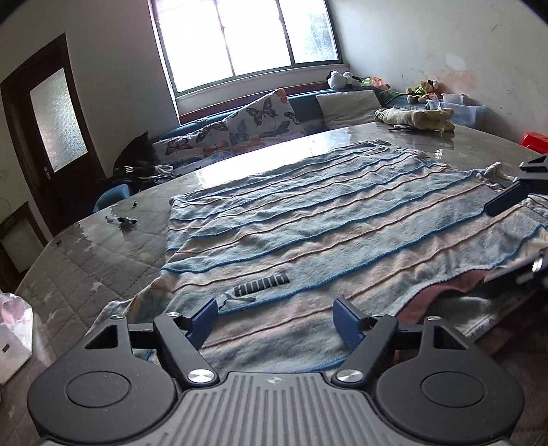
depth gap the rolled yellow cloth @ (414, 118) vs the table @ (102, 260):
7.1 inches
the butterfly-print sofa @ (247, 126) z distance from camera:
71.6 inches
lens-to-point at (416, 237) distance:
8.1 inches
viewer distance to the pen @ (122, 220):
16.3 inches
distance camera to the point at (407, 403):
1.8 inches
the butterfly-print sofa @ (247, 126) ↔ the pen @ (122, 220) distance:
64.5 inches
